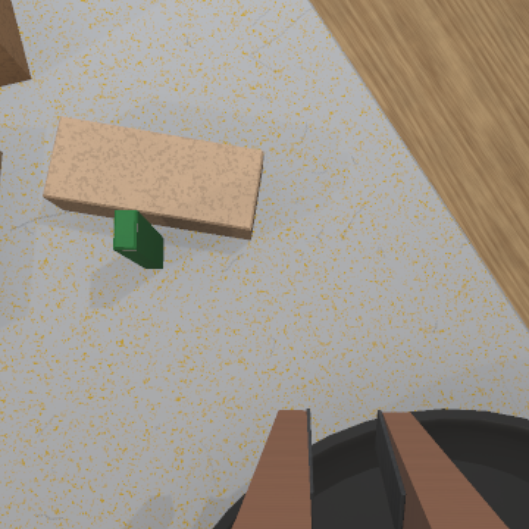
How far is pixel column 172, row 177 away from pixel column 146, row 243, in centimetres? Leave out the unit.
3.3
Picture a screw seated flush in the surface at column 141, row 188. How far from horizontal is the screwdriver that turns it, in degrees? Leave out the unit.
90
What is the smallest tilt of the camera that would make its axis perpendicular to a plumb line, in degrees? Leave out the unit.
82
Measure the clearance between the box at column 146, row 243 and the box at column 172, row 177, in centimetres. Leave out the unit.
0.5
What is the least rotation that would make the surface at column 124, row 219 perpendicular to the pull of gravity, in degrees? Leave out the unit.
2
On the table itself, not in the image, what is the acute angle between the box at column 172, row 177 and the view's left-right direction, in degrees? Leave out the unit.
9
